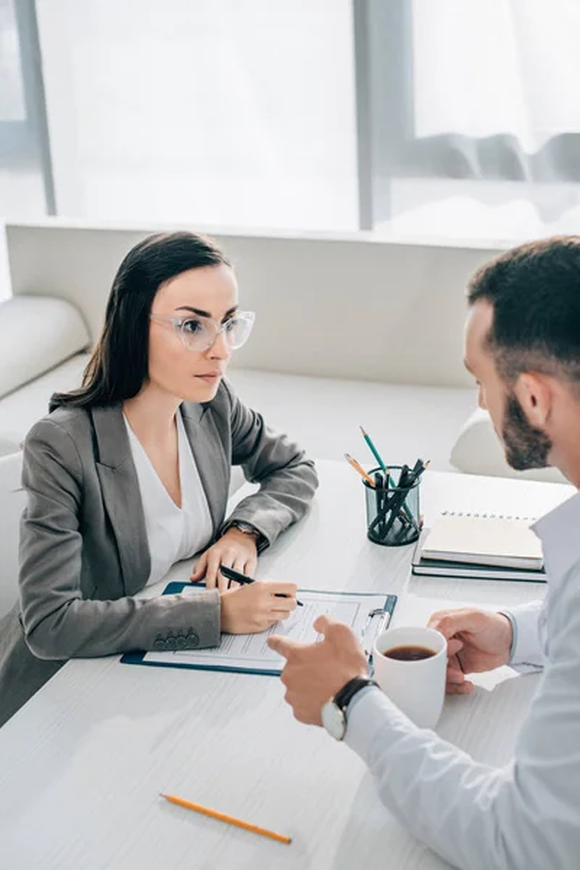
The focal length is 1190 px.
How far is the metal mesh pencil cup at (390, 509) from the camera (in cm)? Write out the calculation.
Opposite edges: (394, 466), (394, 547)
Physical size ≈ 12.3 cm
Size in pixels = 547 - 466 = 81 px
Distance from the camera = focal length · physical size / size in pixels = 1190 · 12.3 / 81 = 180.7 cm
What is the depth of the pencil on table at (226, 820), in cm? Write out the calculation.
Opposite edges: (162, 796), (290, 842)
Physical size ≈ 13.7 cm
Size in pixels = √((290 - 162)² + (842 - 796)²) = 136 px
Distance from the camera = focal length · physical size / size in pixels = 1190 · 13.7 / 136 = 119.9 cm
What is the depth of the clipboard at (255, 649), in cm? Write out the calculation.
Opposite edges: (120, 659), (397, 604)
Physical size ≈ 36.2 cm
Size in pixels = √((397 - 120)² + (659 - 604)²) = 282 px
Distance from the camera = focal length · physical size / size in pixels = 1190 · 36.2 / 282 = 152.8 cm
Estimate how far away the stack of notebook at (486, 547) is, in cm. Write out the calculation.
Opposite edges: (415, 547), (543, 555)
Physical size ≈ 18.6 cm
Size in pixels = √((543 - 415)² + (555 - 547)²) = 128 px
Distance from the camera = focal length · physical size / size in pixels = 1190 · 18.6 / 128 = 172.9 cm
